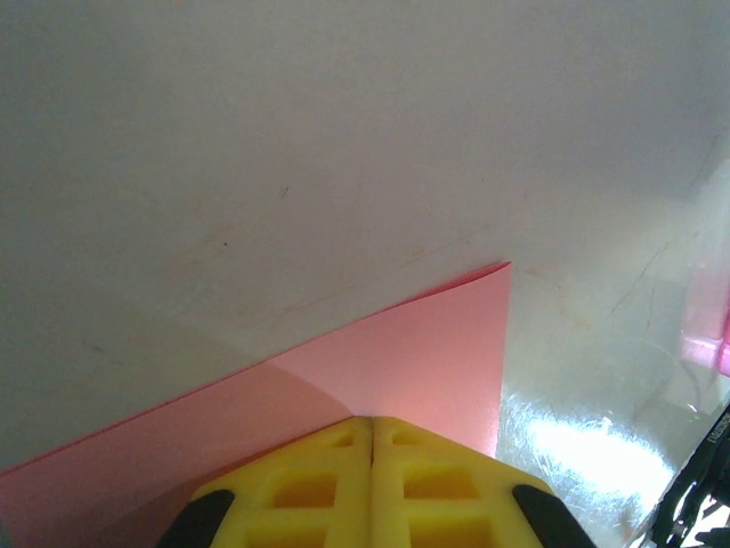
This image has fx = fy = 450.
[request] Now determine: the surface at (323, 217) or the surface at (546, 233), which is farther from the camera?
[reply] Farther: the surface at (546, 233)
[request] Give me the depth of the surface at (257, 410). No need to be exact.
[reply] Somewhere near 7 cm.
[request] What's the distance between the surface at (262, 186) and the surface at (546, 233)? No need to be exact.
[reply] About 8 cm, straight-line.
[request] Please report the distance between the lens and the surface at (257, 316). No need to be exact.
[reply] Close to 7 cm.
[request] Depth of the surface at (262, 186) from the viewer? No need to be exact.
[reply] Around 6 cm.
